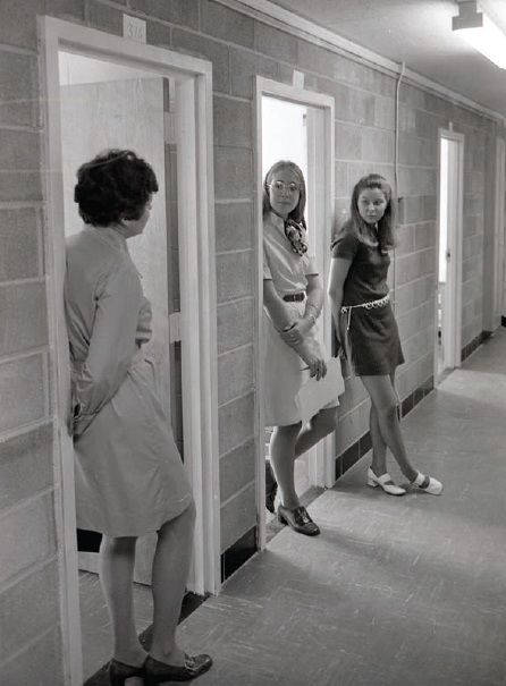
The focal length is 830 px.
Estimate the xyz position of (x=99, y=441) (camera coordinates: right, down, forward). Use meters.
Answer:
(-0.45, 0.29, 2.45)

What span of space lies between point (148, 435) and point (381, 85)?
3.34 metres

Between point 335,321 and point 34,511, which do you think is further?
point 335,321

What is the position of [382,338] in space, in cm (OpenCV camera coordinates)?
(67, -2, 429)

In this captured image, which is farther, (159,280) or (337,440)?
(337,440)

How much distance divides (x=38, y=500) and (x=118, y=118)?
1.35 metres

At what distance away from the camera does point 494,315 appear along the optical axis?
9.23m

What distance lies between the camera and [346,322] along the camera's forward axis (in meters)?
4.26

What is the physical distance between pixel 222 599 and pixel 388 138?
3.17 meters

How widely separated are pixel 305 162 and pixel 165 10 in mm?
1979

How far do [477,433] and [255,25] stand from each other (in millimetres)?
3205

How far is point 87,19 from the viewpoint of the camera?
2369 mm

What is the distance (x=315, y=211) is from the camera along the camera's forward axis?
4.27 meters

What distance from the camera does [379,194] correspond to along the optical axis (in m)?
4.16

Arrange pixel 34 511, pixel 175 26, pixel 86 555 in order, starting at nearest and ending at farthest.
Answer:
pixel 34 511, pixel 175 26, pixel 86 555

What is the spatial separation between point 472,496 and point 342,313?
119 centimetres

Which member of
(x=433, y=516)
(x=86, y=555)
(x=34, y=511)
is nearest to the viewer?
(x=34, y=511)

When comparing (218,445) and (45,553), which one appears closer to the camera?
(45,553)

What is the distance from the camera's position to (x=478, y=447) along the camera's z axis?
17.1ft

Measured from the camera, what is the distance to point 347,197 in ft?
14.9

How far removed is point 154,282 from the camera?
3.04 meters

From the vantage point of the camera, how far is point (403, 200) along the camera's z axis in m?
5.60

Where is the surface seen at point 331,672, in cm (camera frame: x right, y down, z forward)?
(26, 108, 272)
